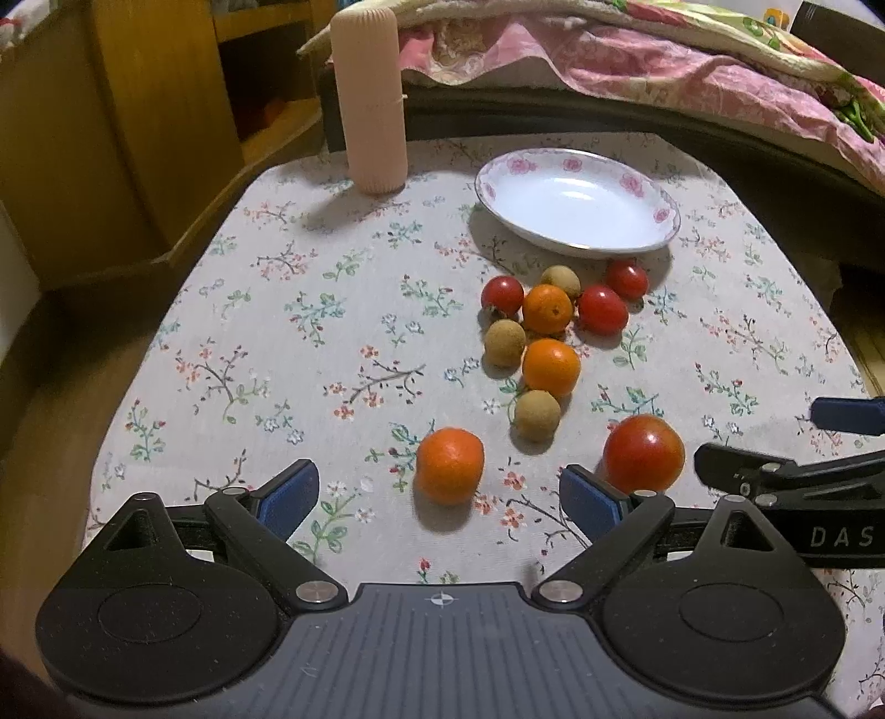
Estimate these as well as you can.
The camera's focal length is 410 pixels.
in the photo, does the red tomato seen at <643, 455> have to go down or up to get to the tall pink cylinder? up
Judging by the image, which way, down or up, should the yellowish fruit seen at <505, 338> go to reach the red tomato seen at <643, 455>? down
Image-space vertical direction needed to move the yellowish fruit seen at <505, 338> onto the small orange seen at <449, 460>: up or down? down
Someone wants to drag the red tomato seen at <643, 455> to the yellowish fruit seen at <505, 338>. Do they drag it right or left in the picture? left
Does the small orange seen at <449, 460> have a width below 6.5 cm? yes
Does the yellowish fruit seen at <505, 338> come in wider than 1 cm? yes
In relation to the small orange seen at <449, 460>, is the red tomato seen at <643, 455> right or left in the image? right
